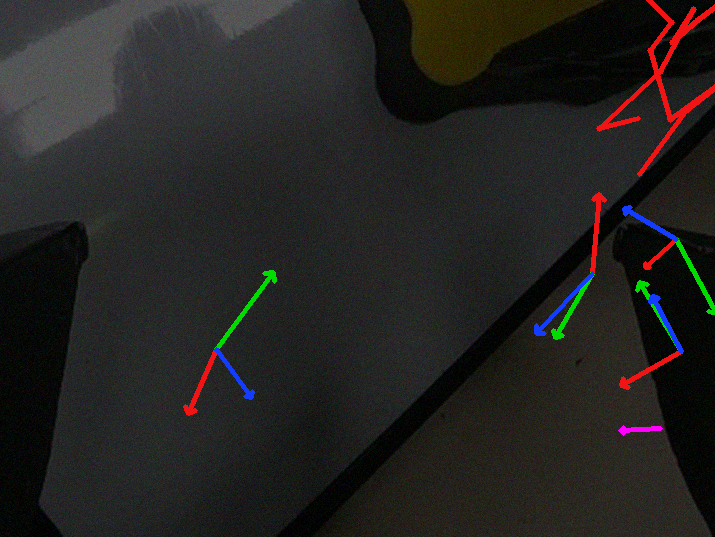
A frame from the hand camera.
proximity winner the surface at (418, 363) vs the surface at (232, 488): the surface at (232, 488)
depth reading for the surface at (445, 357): 170 mm
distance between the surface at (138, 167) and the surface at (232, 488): 59 mm
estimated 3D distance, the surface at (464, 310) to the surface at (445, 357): 11 mm
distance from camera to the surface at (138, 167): 140 mm
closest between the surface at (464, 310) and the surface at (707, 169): the surface at (464, 310)
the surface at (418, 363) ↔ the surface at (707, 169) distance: 102 mm
